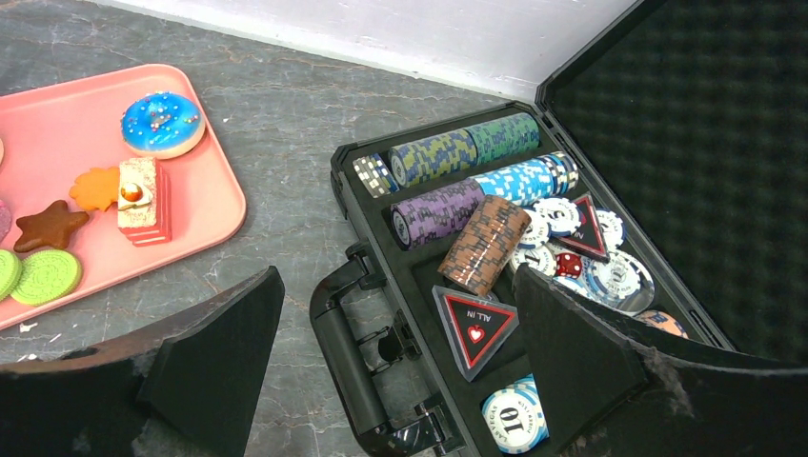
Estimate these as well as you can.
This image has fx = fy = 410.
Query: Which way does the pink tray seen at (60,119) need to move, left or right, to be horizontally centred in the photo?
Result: Right
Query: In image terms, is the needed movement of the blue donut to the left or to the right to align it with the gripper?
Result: Right
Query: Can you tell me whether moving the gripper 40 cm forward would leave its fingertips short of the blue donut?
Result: Nope
